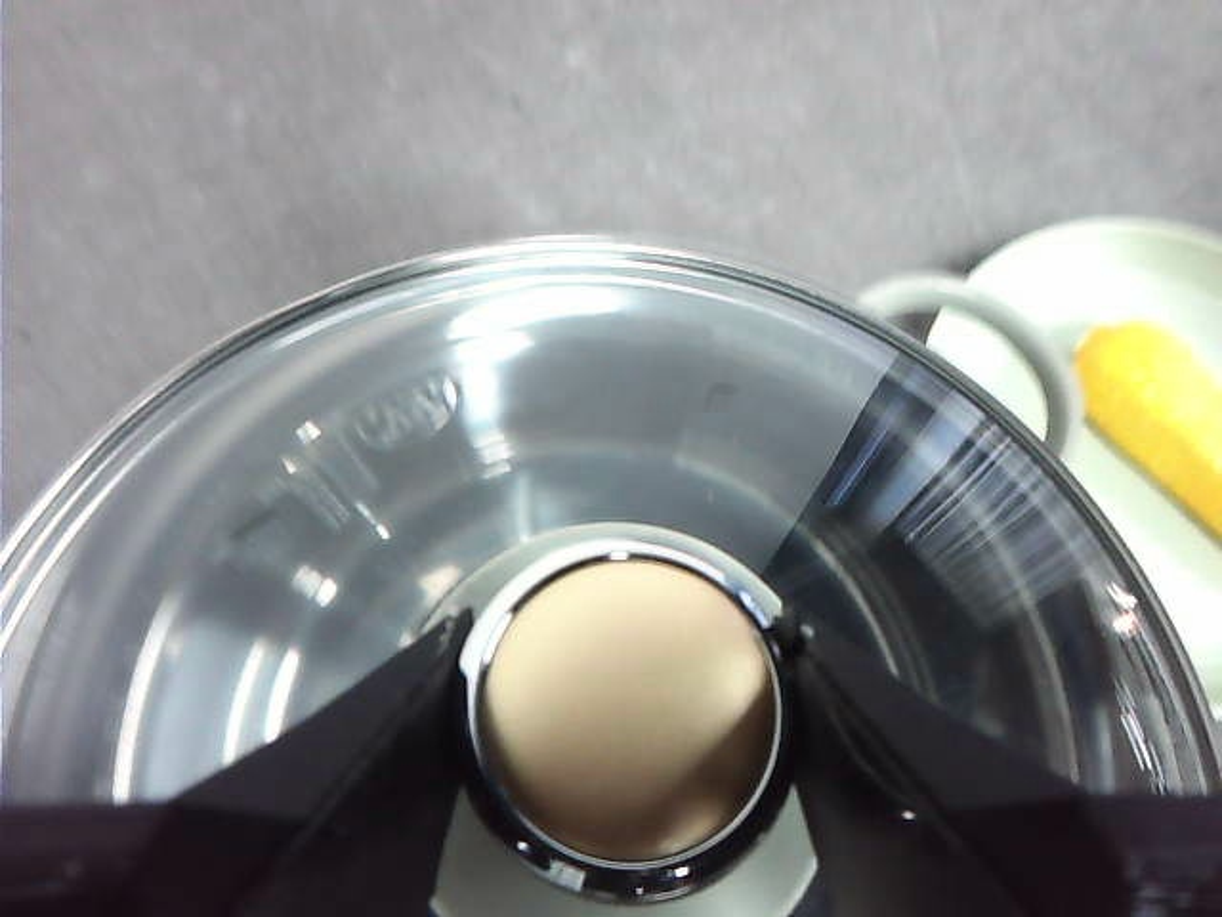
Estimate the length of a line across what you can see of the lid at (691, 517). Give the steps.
Physical size ≈ 19.8 cm
Edge pixels: (24, 524), (1097, 514)
Size in pixels = sqrt((1097 - 24)^2 + (524 - 514)^2) = 1073 px
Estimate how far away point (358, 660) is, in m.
0.19
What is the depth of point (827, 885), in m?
0.09
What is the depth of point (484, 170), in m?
0.39
